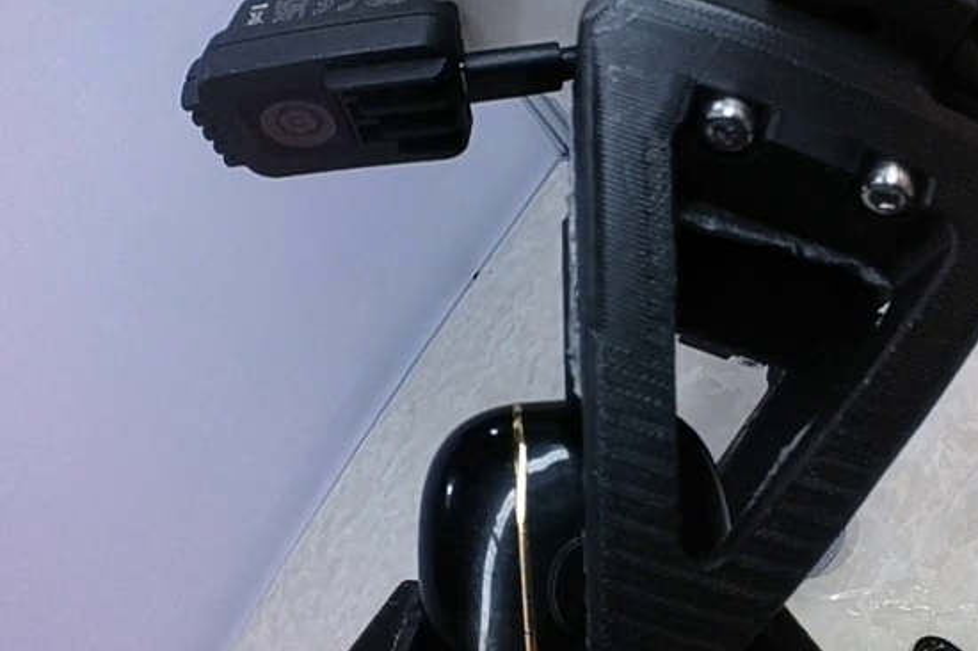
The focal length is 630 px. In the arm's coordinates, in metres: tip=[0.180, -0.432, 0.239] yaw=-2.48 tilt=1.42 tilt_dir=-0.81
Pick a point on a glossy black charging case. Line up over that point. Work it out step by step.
Glossy black charging case: at (491, 552)
Where the gripper would land: (578, 606)
Offset right in the image ≈ 0.006 m, after correcting for the viewing angle (in raw pixels, the point is left of the landing spot)
Offset up in the image ≈ -0.004 m
Image right, in the arm's axes = (cos(yaw), sin(yaw)) = (cos(-2.48), sin(-2.48)) = (-0.789, -0.614)
Image up, in the arm's axes = (-sin(yaw), cos(yaw)) = (0.614, -0.789)
Move = offset right * image right + offset up * image up = 0.006 * (-0.789, -0.614) + (-0.004) * (0.614, -0.789) = (-0.007, -0.001) m
Target = tip + move = (0.180, -0.432) + (-0.007, -0.001) = (0.173, -0.433) m
Length of the move = sqrt((-0.007)^2 + (-0.001)^2) = 0.007 m
Lined up to begin with (within 0.02 m)? 0.007 < 0.02, so yes
